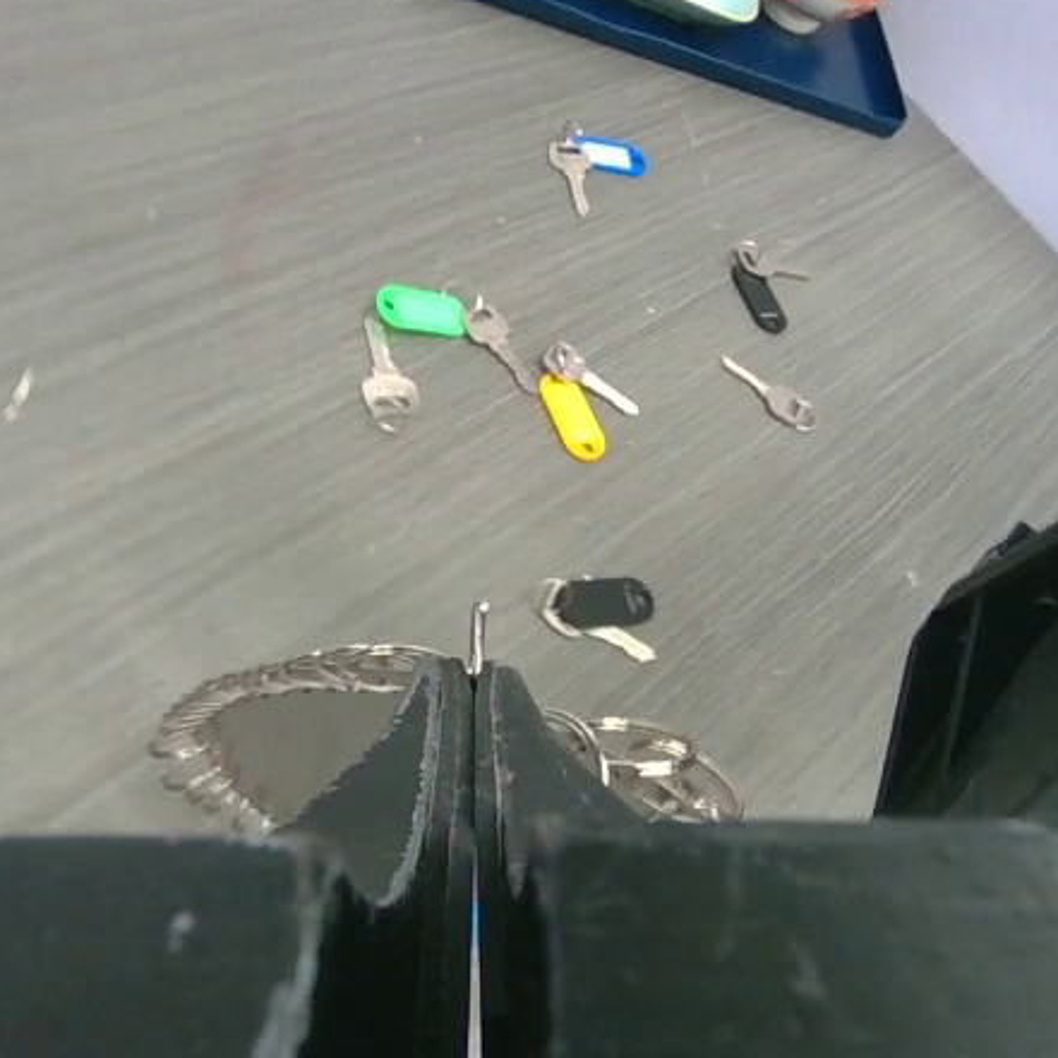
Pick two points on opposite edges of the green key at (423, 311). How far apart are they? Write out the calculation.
Physical size: about 4.1 cm
Edge pixels: (378, 304), (463, 318)
Size in pixels = sqrt((463 - 378)^2 + (318 - 304)^2) = 86 px
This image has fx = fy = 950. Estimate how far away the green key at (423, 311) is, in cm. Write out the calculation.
Distance = focal length * physical size / size in pixels = 950 * 4.1 / 86 = 45.3 cm
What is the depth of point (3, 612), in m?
0.320
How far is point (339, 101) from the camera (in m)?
0.487
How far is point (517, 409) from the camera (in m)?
0.436
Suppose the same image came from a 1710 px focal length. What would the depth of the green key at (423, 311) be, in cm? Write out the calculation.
Distance = focal length * physical size / size in pixels = 1710 * 4.1 / 86 = 81.5 cm
